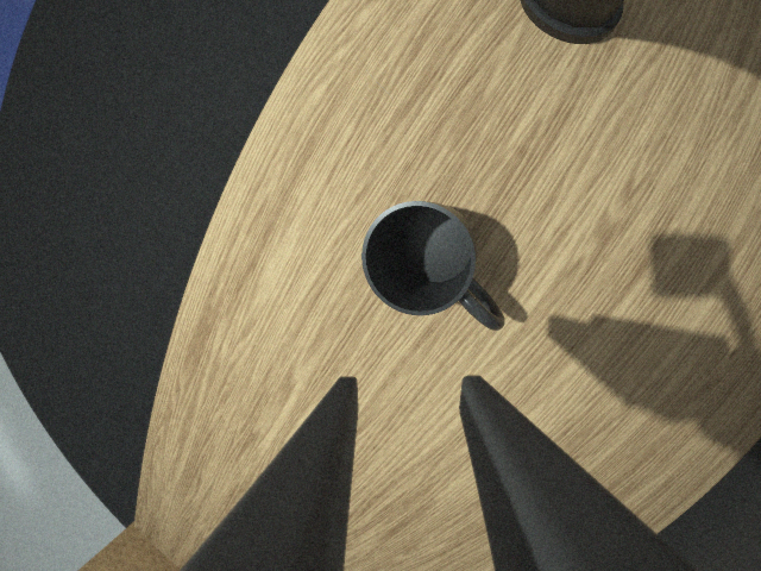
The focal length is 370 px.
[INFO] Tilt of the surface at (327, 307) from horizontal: 0 deg
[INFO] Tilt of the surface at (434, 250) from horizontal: 0 deg
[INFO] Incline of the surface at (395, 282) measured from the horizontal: 88 deg
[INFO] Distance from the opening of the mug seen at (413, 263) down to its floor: 8 cm
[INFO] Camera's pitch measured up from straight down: 21 deg
